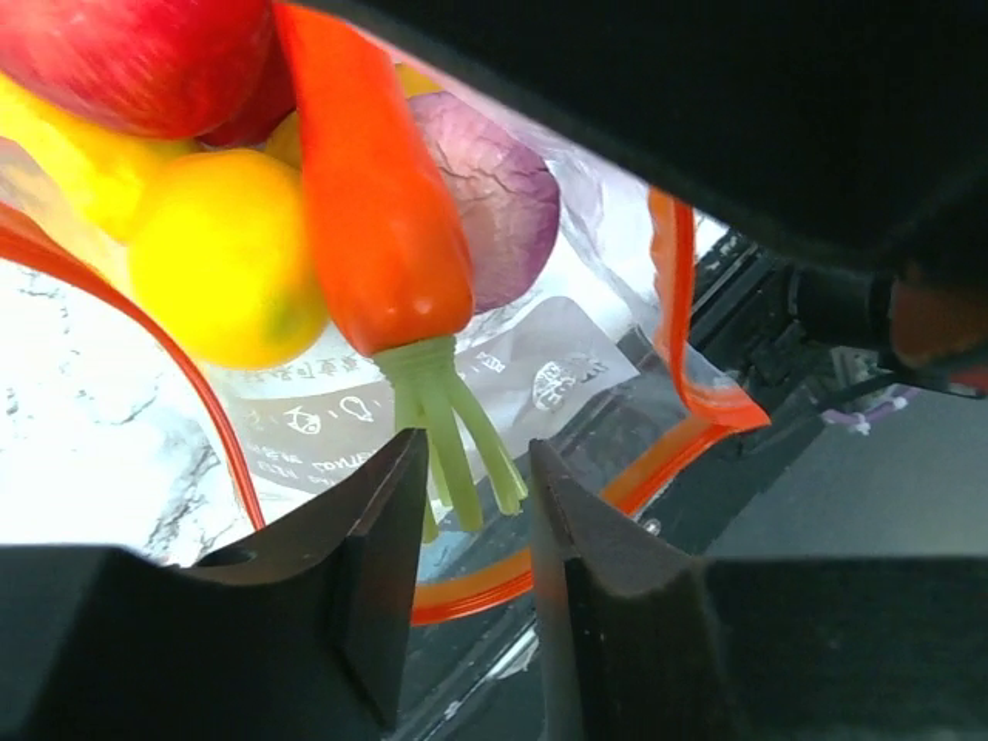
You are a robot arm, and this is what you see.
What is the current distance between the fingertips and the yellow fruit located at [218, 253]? 9.1 cm.
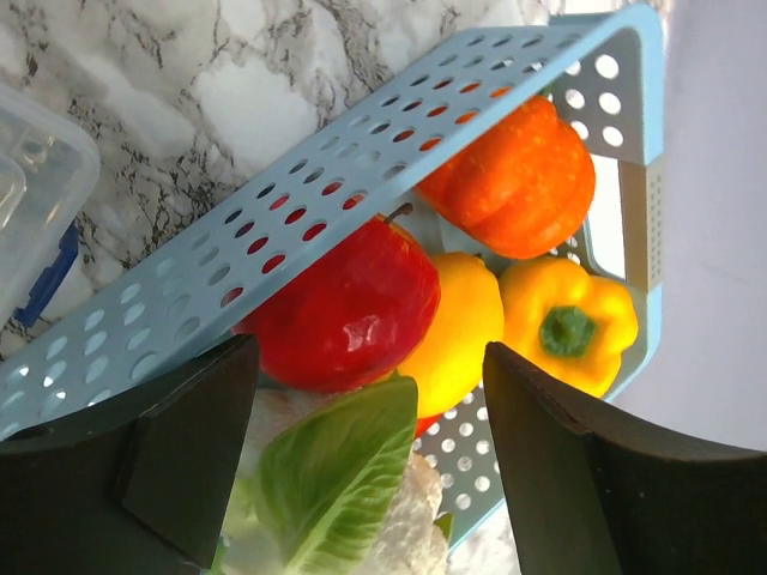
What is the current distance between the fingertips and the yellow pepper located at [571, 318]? 12.7 cm.
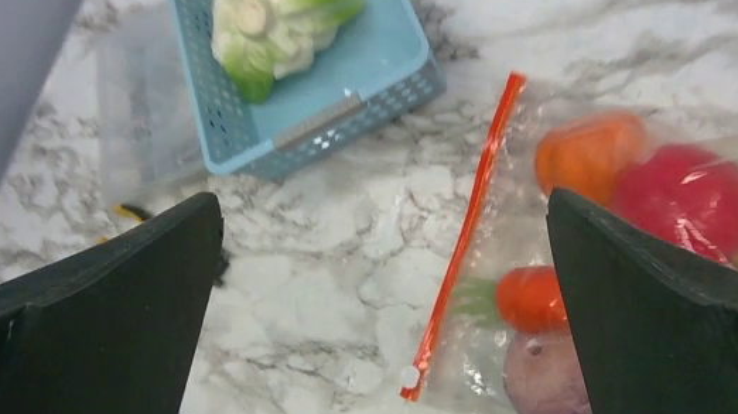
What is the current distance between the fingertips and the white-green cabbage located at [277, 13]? 37.6 cm.
